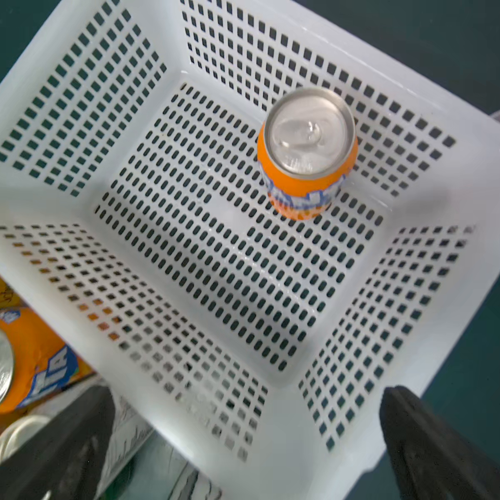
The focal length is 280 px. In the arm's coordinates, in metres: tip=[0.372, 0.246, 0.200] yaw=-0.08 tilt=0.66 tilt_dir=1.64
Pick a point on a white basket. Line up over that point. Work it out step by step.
White basket: at (251, 321)
Going straight down, the gripper lands at: (262, 338)
Error right in the image ≈ -0.012 m
Error up in the image ≈ 0.013 m
Image right, in the arm's axes = (cos(yaw), sin(yaw)) = (cos(-0.08), sin(-0.08)) = (0.997, -0.080)
Image up, in the arm's axes = (-sin(yaw), cos(yaw)) = (0.080, 0.997)
Move = error right · image right + error up · image up = -0.012 · (0.997, -0.080) + 0.013 · (0.080, 0.997) = (-0.011, 0.014) m
New position = tip + move = (0.372, 0.246) + (-0.011, 0.014) = (0.361, 0.260) m
Distance to move = √((-0.011)² + 0.014²) = 0.018 m
Lined up to begin with (within 0.02 m)? 0.018 < 0.02, so yes
